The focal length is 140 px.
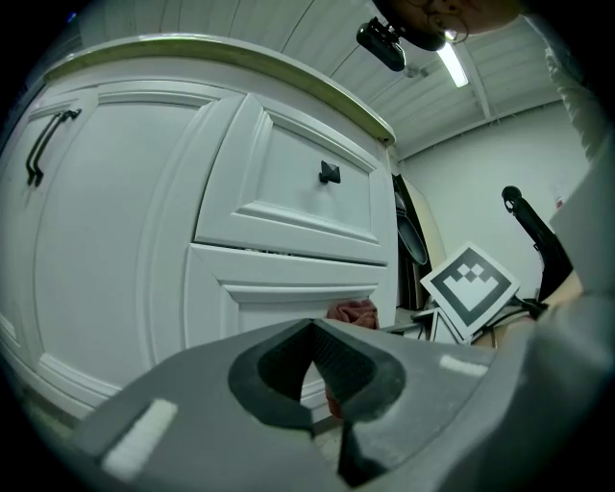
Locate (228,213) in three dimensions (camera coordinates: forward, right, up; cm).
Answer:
(12.8, -7.7, 3.2)

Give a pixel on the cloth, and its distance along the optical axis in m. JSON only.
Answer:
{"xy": [353, 312], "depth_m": 0.166}

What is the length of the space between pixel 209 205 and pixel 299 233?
9.8 centimetres

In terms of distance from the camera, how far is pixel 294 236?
0.528ft

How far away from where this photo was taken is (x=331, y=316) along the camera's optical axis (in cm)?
16.9

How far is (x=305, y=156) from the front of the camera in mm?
186

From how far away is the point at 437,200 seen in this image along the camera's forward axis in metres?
1.789

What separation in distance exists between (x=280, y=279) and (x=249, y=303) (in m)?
0.040

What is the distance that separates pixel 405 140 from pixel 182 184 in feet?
10.685

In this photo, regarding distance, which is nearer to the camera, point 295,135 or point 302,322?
point 302,322

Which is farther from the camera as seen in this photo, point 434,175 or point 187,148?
point 434,175

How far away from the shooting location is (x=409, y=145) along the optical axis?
2.031 metres

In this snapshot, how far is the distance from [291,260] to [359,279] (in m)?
0.113

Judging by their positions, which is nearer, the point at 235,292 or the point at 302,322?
the point at 302,322

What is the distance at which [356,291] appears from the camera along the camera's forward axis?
0.663 ft

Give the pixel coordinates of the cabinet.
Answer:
(144, 240)

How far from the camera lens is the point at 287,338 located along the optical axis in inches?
3.11

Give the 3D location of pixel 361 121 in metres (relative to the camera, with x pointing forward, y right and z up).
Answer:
(0.265, 0.126, 0.293)

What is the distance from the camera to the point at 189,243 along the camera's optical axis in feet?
0.358
